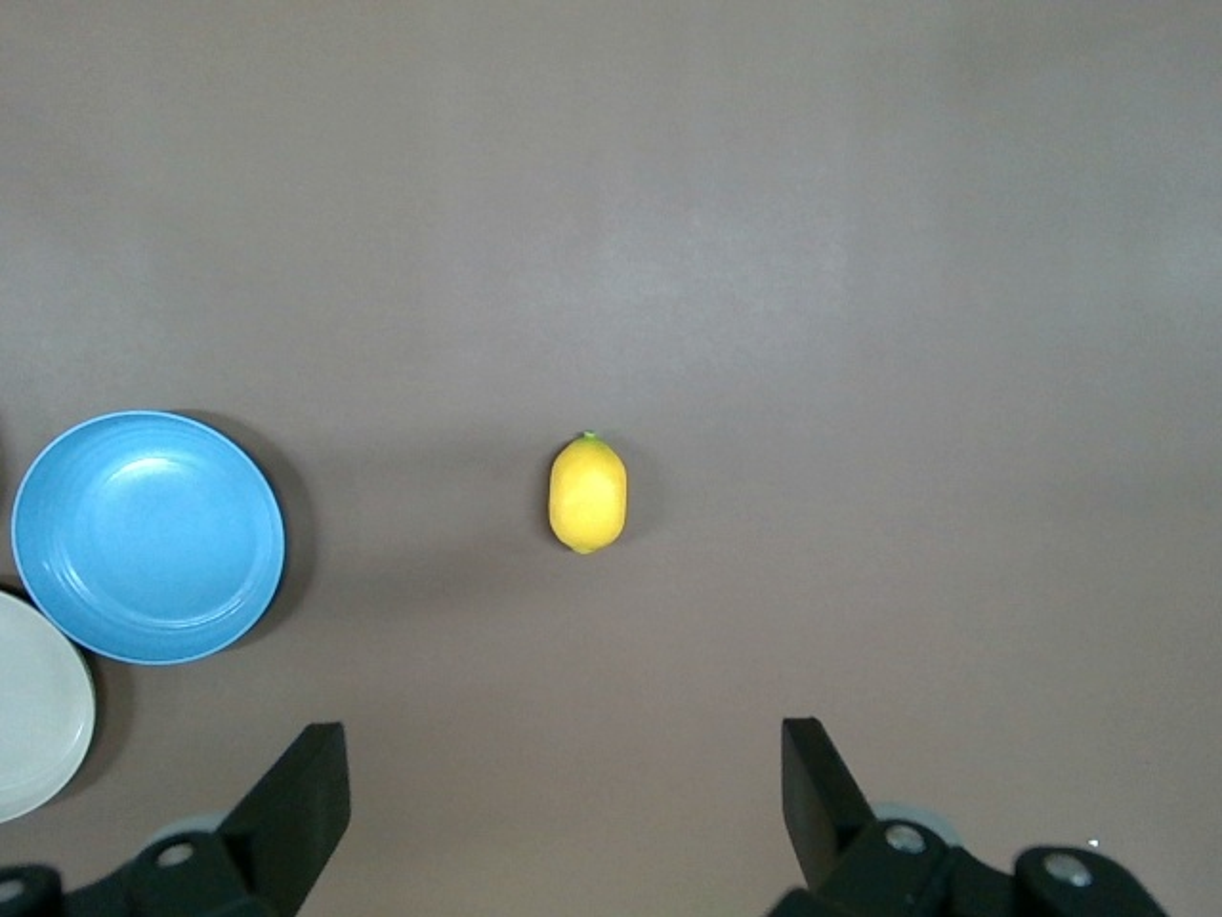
The straight-line distance between the beige plate near (39, 705) and the lemon near (590, 493) is 0.470 meters.
The real width of the lemon is roughly 0.060 meters.
The true length of the lemon, not its pixel size, is 0.091 meters.
The blue plate near (149, 537) has a depth from the camera of 0.570 meters.
